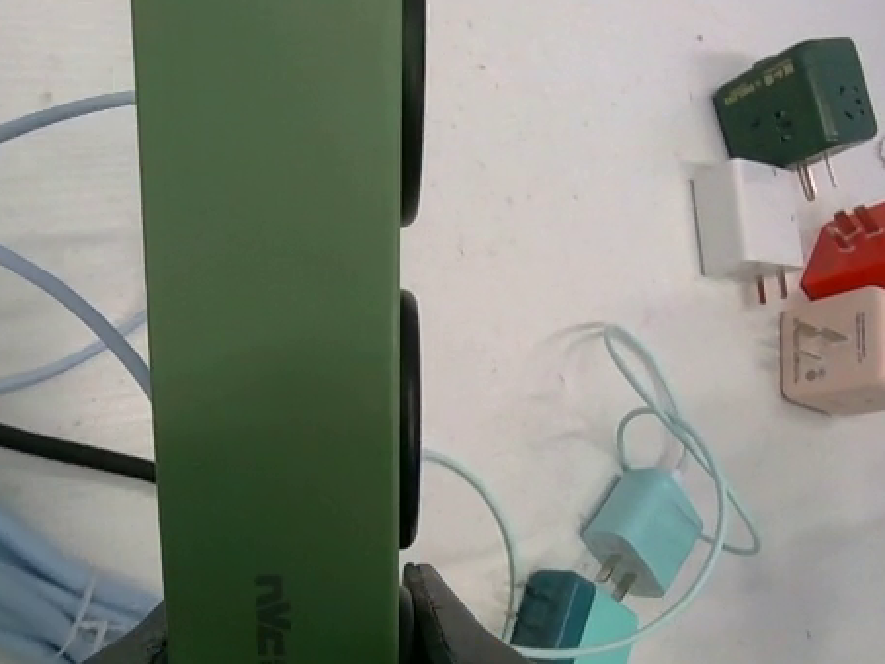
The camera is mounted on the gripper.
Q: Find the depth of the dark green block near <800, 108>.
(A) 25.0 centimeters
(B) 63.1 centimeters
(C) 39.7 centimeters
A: C
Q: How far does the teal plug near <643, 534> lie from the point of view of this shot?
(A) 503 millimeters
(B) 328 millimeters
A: B
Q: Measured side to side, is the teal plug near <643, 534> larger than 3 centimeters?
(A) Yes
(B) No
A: A
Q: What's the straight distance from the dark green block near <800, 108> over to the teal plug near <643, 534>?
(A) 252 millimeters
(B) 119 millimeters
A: A
